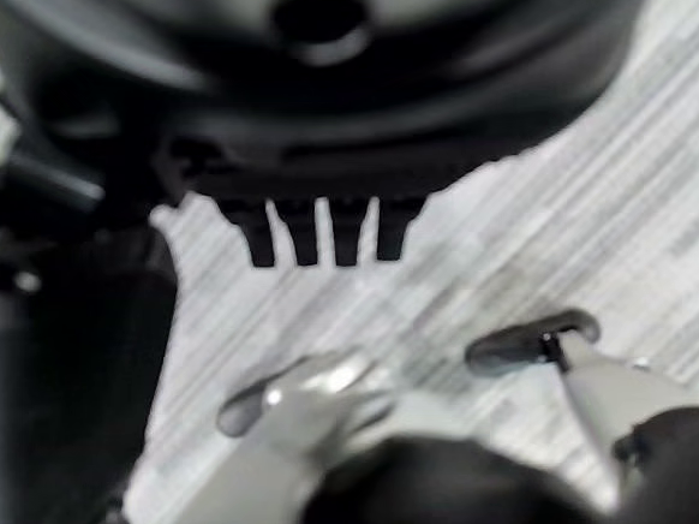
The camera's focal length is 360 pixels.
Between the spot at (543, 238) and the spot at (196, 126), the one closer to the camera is the spot at (196, 126).
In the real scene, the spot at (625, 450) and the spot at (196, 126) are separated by 32.1 centimeters, point to point.
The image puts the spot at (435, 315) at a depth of 56.9 centimeters.
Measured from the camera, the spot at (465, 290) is 56.4 centimeters away.
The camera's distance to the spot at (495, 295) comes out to 55.9 centimeters.
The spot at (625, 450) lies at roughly 24.6 centimeters from the camera.
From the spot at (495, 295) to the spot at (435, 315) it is 9.4 centimeters.
